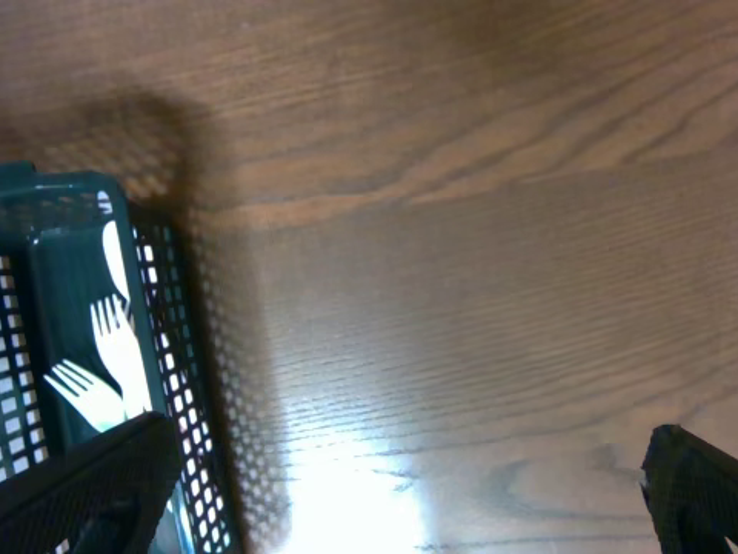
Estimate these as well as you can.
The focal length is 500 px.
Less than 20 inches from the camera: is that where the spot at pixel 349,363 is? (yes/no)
Yes.
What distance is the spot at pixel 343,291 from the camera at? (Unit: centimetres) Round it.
Approximately 33 centimetres.
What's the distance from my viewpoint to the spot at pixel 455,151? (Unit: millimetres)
I'd estimate 318 millimetres.
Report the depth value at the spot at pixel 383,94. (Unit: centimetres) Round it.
I'd estimate 32 centimetres.
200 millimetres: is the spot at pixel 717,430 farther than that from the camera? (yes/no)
Yes.
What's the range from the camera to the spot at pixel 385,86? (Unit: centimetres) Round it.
It's roughly 32 centimetres from the lens.
